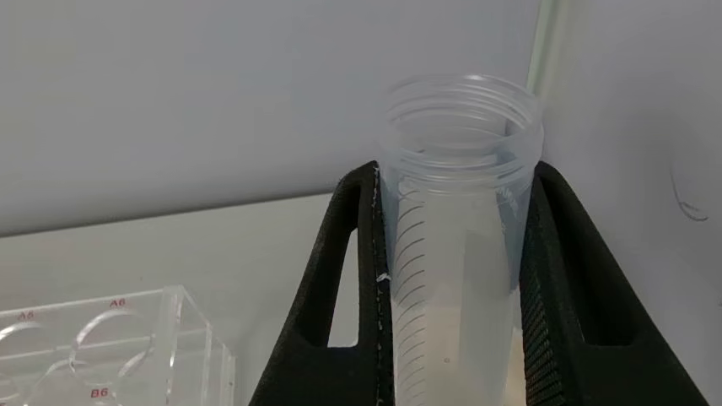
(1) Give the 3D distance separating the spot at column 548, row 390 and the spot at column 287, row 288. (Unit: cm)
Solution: Close to 21.3 centimeters.
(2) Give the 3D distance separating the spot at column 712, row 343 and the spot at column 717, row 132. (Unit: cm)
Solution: Close to 7.9 centimeters.
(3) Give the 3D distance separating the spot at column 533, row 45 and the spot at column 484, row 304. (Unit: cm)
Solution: Close to 18.6 centimeters.
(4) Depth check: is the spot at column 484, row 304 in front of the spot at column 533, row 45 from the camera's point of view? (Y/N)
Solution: Y
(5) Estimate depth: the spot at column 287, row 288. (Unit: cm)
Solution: Roughly 30.9 centimeters from the viewpoint.
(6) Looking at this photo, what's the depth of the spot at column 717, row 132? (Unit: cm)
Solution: Roughly 17.1 centimeters from the viewpoint.
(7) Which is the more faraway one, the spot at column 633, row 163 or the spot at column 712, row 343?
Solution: The spot at column 633, row 163 is further away.
